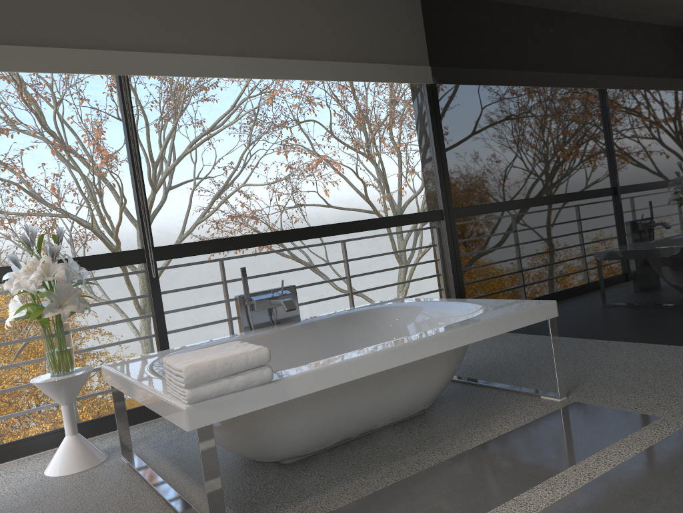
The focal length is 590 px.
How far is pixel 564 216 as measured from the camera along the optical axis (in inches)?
168

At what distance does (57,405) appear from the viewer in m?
6.25

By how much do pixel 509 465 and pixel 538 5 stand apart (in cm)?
328

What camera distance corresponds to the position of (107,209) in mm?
5192

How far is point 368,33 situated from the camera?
15.8 ft

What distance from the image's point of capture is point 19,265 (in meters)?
3.00

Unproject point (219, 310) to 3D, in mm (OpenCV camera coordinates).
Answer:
(-1124, 550, 5460)

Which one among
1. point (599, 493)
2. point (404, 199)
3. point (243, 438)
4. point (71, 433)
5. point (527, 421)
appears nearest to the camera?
point (599, 493)

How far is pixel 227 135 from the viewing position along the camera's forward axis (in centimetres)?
590

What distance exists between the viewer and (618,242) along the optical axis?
12.9 ft

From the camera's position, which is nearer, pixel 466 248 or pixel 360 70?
pixel 360 70

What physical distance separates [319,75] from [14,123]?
12165 mm

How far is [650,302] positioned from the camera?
3.81 m

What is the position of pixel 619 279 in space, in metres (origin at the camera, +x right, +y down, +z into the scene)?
(1.87, 0.19, 3.97)

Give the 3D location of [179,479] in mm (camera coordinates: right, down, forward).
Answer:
(-730, 1033, 2668)

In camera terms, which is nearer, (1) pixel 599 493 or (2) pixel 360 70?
(1) pixel 599 493

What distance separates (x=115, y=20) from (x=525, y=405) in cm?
333

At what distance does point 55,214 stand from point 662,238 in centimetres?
1551

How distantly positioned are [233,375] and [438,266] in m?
7.48

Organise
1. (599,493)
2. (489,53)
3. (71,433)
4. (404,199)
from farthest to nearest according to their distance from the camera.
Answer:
(404,199) → (489,53) → (71,433) → (599,493)

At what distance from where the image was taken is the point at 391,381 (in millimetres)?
2713

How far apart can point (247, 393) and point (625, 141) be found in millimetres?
3024

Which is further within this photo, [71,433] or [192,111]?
[192,111]
